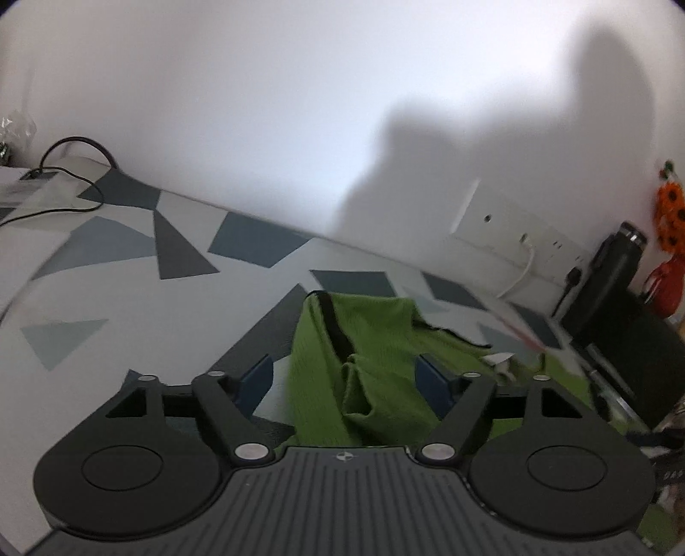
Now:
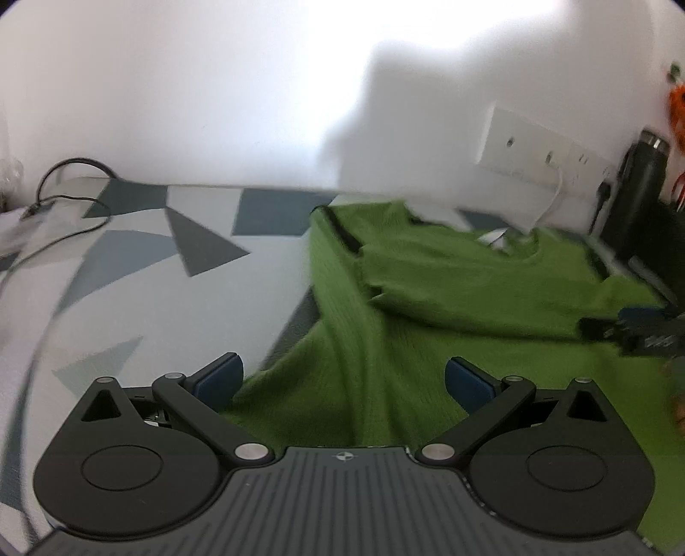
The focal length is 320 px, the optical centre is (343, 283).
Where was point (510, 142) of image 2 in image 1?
[487, 218]
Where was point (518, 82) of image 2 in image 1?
[507, 162]
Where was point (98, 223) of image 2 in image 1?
[90, 206]
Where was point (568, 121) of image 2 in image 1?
[549, 206]
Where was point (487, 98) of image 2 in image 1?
[474, 172]
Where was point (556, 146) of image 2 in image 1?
[532, 228]
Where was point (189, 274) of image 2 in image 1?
[161, 277]
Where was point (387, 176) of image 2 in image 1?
[363, 229]
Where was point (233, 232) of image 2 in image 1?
[209, 249]
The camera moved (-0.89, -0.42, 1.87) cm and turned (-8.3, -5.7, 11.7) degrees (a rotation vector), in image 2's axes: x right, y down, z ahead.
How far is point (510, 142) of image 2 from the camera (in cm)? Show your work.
In image 1: (487, 218)
Lens distortion: too large to triangulate
Estimated depth ≈ 37.0 cm
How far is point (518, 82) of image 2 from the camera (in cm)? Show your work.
In image 1: (507, 162)
Lens distortion: too large to triangulate
Estimated depth ≈ 31.8 cm
